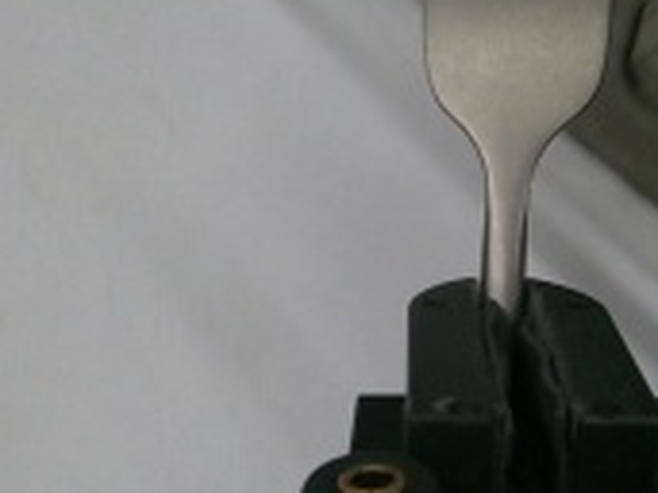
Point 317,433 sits 17.7 centimetres from the camera.
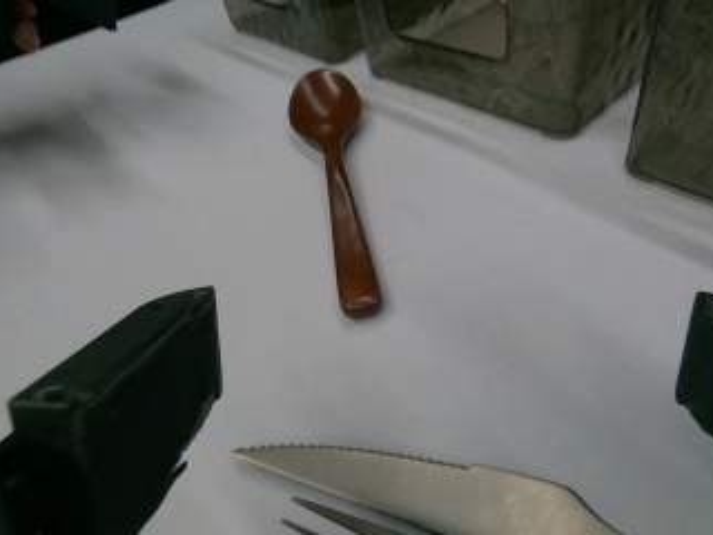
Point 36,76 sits 45.5 centimetres from the camera.
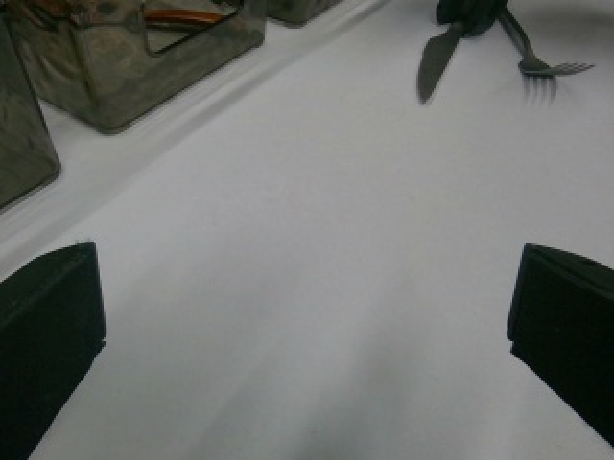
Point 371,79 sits 28.8 centimetres from the camera.
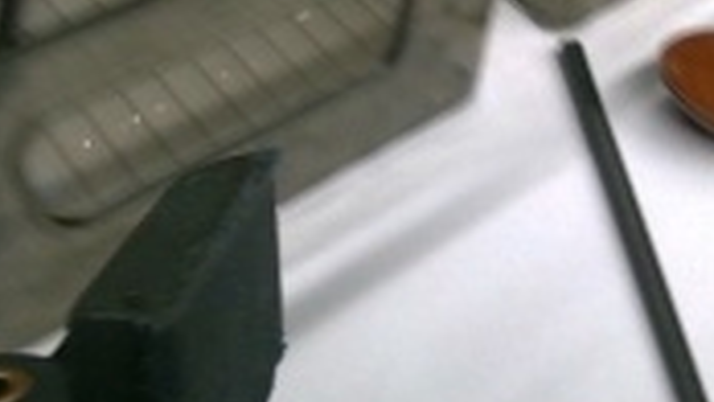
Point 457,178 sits 23.0 centimetres from the camera.
